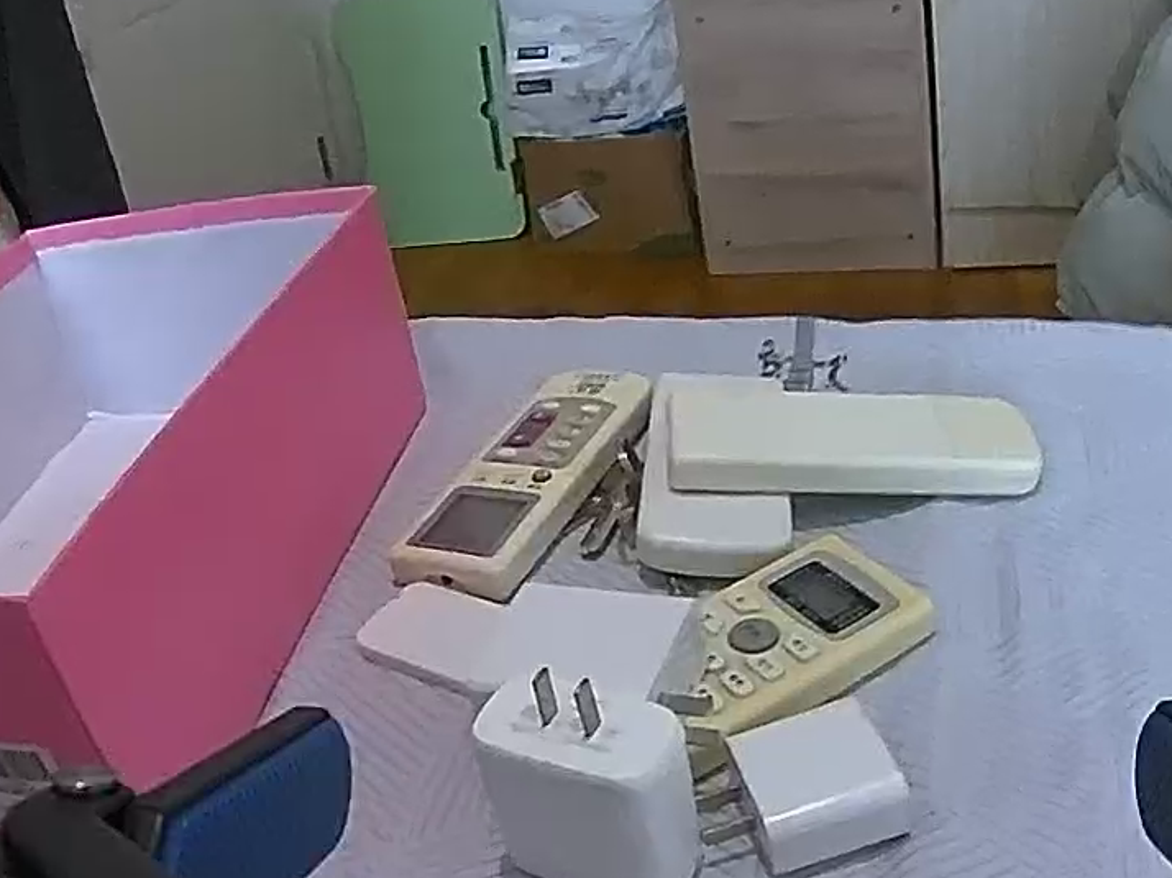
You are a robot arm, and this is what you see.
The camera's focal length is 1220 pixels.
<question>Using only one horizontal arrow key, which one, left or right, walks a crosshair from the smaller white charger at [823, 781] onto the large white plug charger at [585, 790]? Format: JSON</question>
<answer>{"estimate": "left"}</answer>
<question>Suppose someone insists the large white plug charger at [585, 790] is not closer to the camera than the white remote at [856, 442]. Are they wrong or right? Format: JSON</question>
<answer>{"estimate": "wrong"}</answer>
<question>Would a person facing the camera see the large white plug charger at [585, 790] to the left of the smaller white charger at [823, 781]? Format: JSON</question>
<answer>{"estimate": "no"}</answer>
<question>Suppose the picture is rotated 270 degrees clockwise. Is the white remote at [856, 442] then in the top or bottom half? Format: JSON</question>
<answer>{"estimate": "top"}</answer>
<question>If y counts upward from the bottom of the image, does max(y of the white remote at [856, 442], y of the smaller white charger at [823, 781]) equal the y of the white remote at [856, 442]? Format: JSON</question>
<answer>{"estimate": "yes"}</answer>
